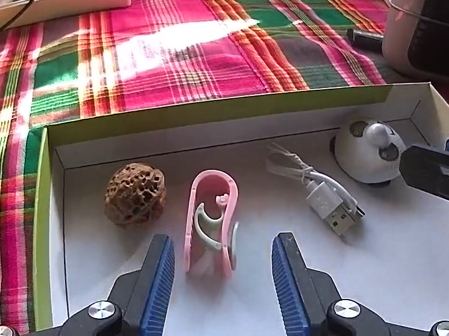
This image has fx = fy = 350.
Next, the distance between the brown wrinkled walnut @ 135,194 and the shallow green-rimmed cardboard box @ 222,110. Roughly 64 mm in a straight line.
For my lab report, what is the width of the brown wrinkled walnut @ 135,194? roughly 27 mm
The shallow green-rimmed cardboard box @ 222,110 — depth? Its depth is about 178 mm.
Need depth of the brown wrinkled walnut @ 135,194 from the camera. 145 mm, roughly.
